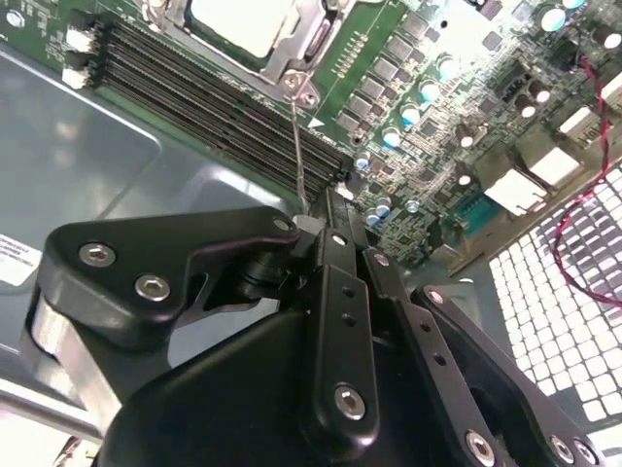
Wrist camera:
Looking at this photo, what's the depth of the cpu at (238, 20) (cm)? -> 17.1 cm
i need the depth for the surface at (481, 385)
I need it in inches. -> 4.0 in
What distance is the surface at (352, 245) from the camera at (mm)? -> 126 mm
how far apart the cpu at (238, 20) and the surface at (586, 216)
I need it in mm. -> 171 mm
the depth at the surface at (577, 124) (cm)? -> 16.8 cm
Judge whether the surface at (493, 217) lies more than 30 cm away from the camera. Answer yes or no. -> no
